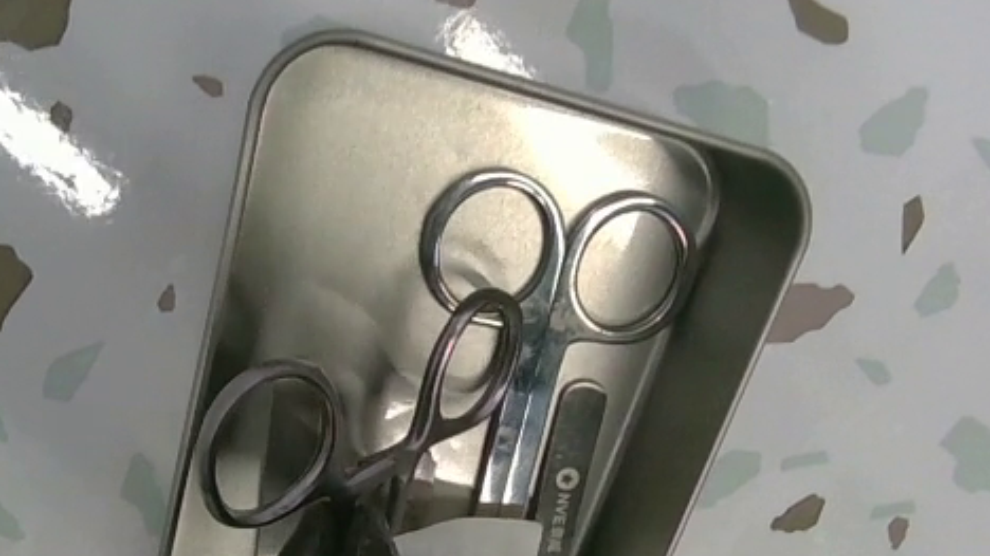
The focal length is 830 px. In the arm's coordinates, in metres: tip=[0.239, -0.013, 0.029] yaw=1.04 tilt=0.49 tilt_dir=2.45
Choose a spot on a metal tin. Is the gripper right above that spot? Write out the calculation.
Metal tin: at (364, 123)
Where the gripper would land: (347, 499)
Gap right in the picture ~ 0.005 m
Gap up in the picture ~ 0.067 m
Picture right, in the arm's axes = (cos(yaw), sin(yaw)) = (cos(1.04), sin(1.04)) = (0.506, 0.862)
Picture up, in the arm's axes = (-sin(yaw), cos(yaw)) = (-0.862, 0.506)
Move = gap right * picture right + gap up * picture up = 0.005 * (0.506, 0.862) + 0.067 * (-0.862, 0.506) = (-0.055, 0.038) m
Target = tip + move = (0.239, -0.013) + (-0.055, 0.038) = (0.184, 0.025) m
Distance to move = sqrt((-0.055)**2 + 0.038**2) = 0.067 m
Lined up (within 0.02 m)? 0.067 >= 0.02, so no
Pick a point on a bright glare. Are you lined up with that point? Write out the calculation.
Bright glare: at (22, 127)
Where the gripper would land: (347, 499)
Gap right in the picture ~ -0.052 m
Gap up in the picture ~ 0.067 m
Picture right, in the arm's axes = (cos(yaw), sin(yaw)) = (cos(1.04), sin(1.04)) = (0.506, 0.862)
Picture up, in the arm's axes = (-sin(yaw), cos(yaw)) = (-0.862, 0.506)
Move = gap right * picture right + gap up * picture up = -0.052 * (0.506, 0.862) + 0.067 * (-0.862, 0.506) = (-0.084, -0.011) m
Target = tip + move = (0.239, -0.013) + (-0.084, -0.011) = (0.155, -0.024) m
Distance to move = sqrt((-0.084)**2 + (-0.011)**2) = 0.085 m
Lined up (within 0.02 m)? 0.085 >= 0.02, so no
